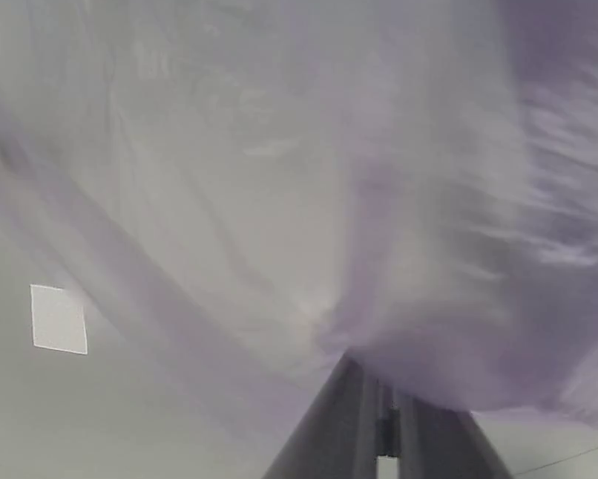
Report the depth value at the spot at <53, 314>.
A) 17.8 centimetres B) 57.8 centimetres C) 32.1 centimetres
C
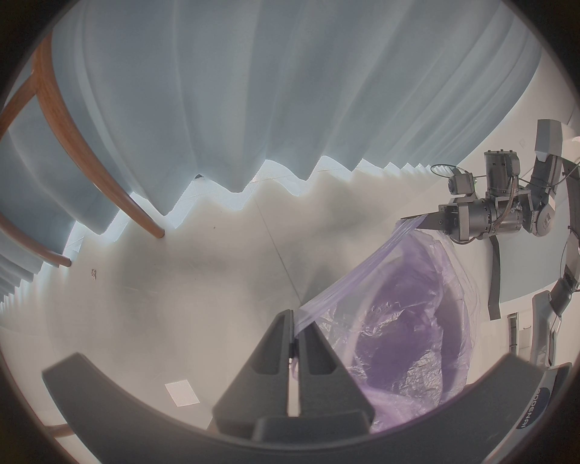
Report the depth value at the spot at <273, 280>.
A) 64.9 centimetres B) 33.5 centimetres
B
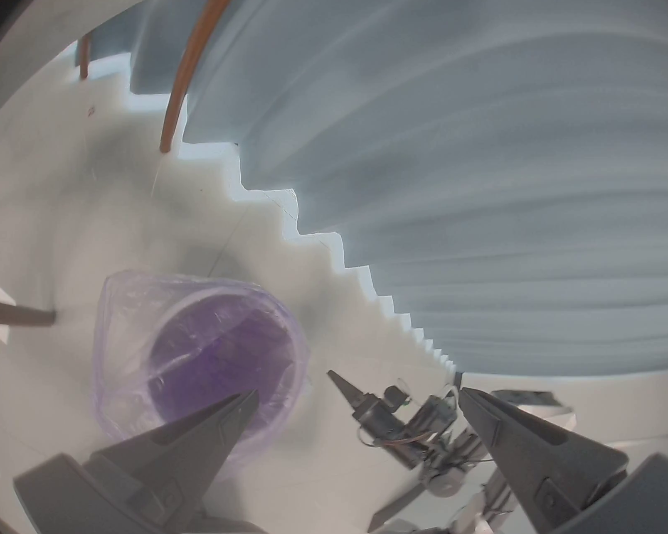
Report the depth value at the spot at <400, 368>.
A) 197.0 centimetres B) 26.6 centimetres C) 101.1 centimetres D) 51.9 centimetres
C
